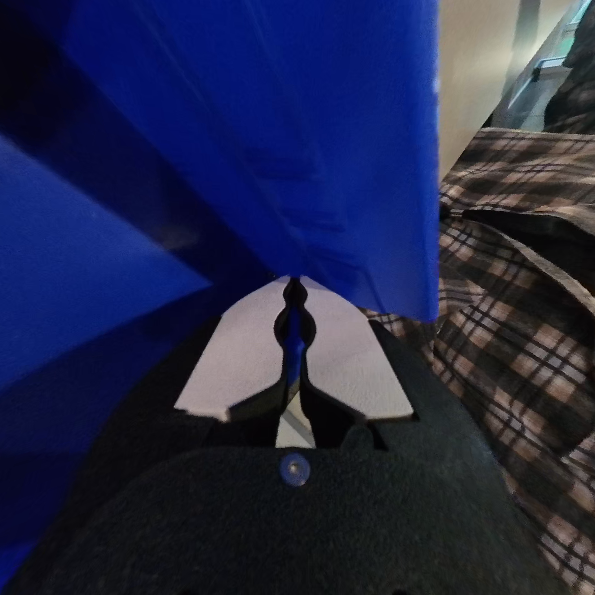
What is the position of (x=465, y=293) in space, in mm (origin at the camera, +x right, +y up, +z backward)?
(173, 4, -257)

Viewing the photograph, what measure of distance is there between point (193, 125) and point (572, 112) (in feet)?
1.81

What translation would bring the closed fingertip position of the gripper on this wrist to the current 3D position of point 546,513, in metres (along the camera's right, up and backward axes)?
(0.185, -0.169, -0.041)

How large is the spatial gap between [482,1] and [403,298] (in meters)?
0.34

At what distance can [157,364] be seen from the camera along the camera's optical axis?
0.07 m

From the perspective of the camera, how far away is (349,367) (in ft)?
0.25

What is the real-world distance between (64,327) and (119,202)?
0.172ft

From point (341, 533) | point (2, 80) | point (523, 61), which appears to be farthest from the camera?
point (523, 61)

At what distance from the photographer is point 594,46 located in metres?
0.33

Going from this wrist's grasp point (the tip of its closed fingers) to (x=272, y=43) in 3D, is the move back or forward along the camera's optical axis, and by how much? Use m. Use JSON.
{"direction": "back", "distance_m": 0.098}

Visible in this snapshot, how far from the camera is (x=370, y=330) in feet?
0.30

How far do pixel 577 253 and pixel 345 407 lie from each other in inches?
10.88

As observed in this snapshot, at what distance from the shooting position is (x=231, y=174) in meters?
0.09

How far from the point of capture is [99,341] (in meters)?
0.11

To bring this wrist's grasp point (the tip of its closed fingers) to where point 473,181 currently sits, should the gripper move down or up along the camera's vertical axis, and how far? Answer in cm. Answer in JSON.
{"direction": "up", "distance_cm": 13.8}

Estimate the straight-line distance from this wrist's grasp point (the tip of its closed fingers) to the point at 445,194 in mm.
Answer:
287

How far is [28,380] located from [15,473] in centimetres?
4.3

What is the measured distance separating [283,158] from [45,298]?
0.316ft

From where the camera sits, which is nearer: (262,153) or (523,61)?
(262,153)

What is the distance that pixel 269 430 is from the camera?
13.3 centimetres

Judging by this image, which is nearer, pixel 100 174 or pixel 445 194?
pixel 100 174

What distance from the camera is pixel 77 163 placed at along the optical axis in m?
0.08

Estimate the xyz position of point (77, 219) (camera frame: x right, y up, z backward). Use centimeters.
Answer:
(-7.7, 2.8, -8.8)

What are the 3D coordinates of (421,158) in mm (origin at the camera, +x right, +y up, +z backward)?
(26, 29, -53)

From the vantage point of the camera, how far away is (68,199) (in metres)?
0.08

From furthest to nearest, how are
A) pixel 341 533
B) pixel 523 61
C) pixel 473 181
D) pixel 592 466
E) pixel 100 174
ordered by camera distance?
pixel 523 61 → pixel 473 181 → pixel 592 466 → pixel 100 174 → pixel 341 533

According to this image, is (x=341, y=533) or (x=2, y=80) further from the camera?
(x=2, y=80)
